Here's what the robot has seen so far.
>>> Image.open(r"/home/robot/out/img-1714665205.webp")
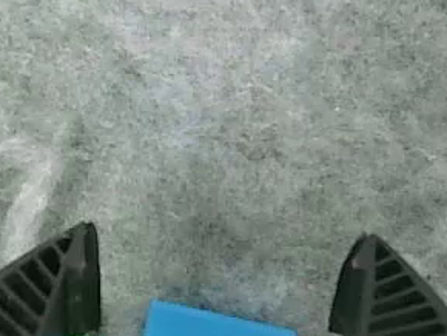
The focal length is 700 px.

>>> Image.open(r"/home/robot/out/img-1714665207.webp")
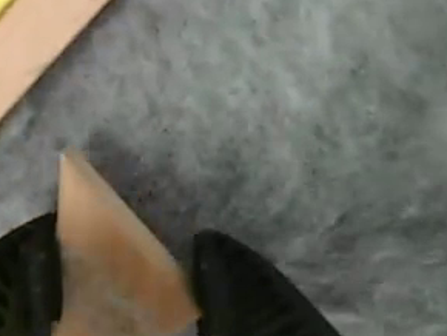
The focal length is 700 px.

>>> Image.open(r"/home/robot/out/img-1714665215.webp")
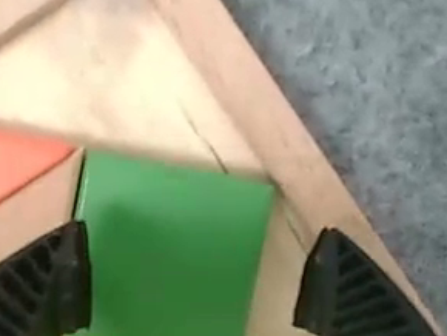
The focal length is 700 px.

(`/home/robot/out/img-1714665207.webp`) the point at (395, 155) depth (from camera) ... 145 millimeters
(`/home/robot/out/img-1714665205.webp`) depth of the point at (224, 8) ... 199 millimeters
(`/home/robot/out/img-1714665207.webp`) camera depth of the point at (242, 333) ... 103 millimeters
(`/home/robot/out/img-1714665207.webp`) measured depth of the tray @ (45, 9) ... 118 millimeters
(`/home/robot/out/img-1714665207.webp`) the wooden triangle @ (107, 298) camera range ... 121 millimeters
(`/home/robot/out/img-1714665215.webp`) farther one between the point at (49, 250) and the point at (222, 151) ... the point at (222, 151)
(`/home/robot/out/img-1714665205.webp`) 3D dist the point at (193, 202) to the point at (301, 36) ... 57 millimeters
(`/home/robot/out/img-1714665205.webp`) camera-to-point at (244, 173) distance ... 191 millimeters
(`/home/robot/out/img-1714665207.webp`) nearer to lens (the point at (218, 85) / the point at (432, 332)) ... the point at (218, 85)
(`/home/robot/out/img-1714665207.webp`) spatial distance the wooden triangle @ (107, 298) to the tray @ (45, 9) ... 51 millimeters
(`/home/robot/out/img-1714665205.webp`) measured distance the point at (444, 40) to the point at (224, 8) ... 63 millimeters
